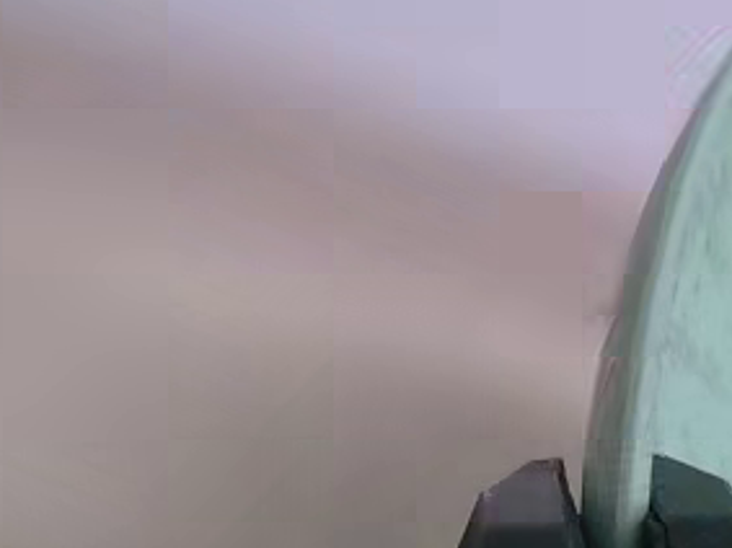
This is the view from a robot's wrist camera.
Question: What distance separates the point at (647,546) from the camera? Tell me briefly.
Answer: It's about 7.5 cm away.

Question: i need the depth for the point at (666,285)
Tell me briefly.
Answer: The camera is 8.9 cm from the point at (666,285).

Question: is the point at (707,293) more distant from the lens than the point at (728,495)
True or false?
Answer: true

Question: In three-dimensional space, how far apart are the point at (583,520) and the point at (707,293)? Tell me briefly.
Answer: They're about 4.9 cm apart.

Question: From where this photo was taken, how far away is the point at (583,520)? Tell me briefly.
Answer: It's roughly 8.1 cm from the lens.

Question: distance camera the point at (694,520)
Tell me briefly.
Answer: 7.4 cm from the camera.

